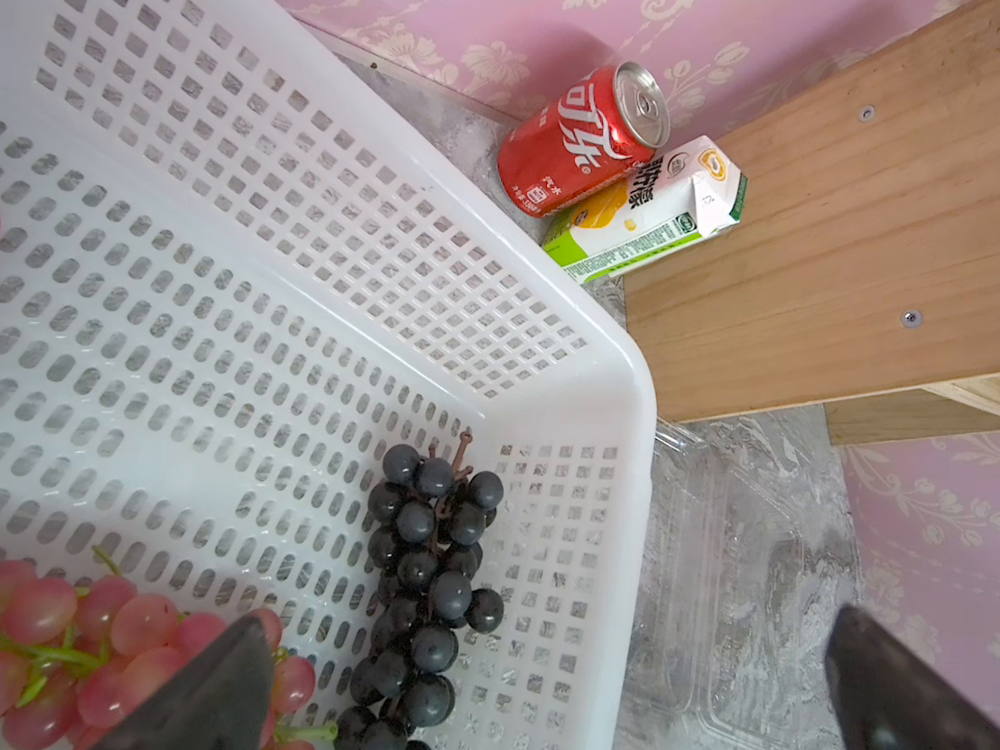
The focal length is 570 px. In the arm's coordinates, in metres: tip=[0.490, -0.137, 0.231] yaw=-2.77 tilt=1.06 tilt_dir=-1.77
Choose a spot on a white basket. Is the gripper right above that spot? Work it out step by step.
White basket: pixel (272, 170)
Going straight down, the gripper lands at: (204, 585)
Gap right in the picture ≈ -0.016 m (as if seen from straight overhead; perspective puts the point's pixel right of the landing spot)
Gap up in the picture ≈ 0.157 m
Picture right, in the arm's axes = (cos(yaw), sin(yaw)) = (cos(-2.77), sin(-2.77)) = (-0.932, -0.363)
Picture up, in the arm's axes = (-sin(yaw), cos(yaw)) = (0.363, -0.932)
Move = gap right × picture right + gap up × picture up = -0.016 × (-0.932, -0.363) + 0.157 × (0.363, -0.932) = (0.072, -0.141) m
Target = tip + move = (0.490, -0.137) + (0.072, -0.141) = (0.562, -0.278) m
Length of the move = √(0.072² + (-0.141)²) = 0.158 m
Lined up (within 0.02 m)? 0.158 ≥ 0.02, so no
